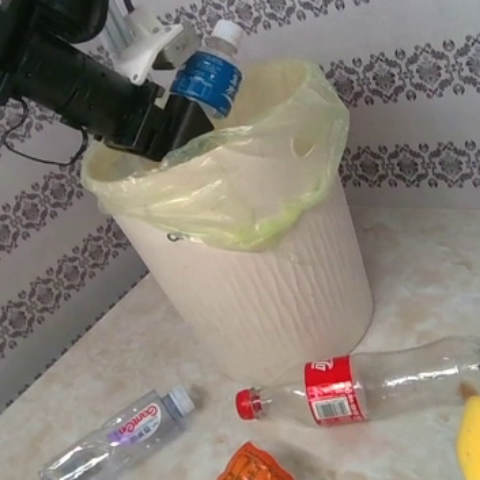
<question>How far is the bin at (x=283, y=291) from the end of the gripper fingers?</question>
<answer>Around 44.7 cm, I'd say.</answer>
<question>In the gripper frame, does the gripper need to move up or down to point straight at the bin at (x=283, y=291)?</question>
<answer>The gripper should go down.</answer>
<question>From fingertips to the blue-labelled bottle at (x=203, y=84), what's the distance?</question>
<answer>My estimate: 42.4 cm.</answer>
